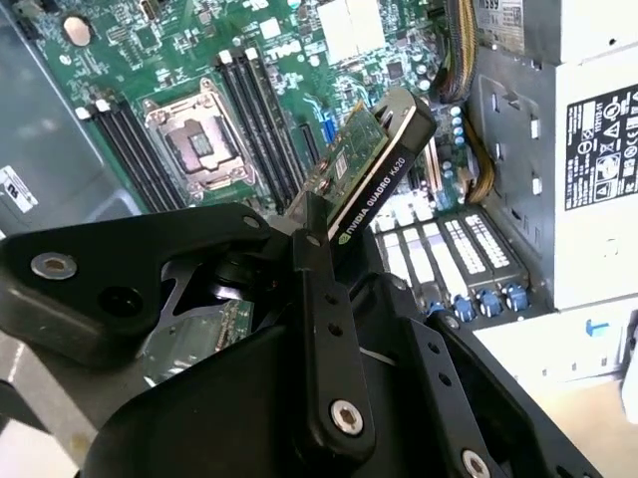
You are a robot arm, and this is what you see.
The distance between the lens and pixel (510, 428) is 0.085 metres.
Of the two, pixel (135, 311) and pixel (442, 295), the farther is pixel (442, 295).
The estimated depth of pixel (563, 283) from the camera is 0.261 metres.
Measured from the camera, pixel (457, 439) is 0.067 metres away.
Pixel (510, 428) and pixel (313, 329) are 0.049 metres apart.
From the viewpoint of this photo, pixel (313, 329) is 0.078 metres away.
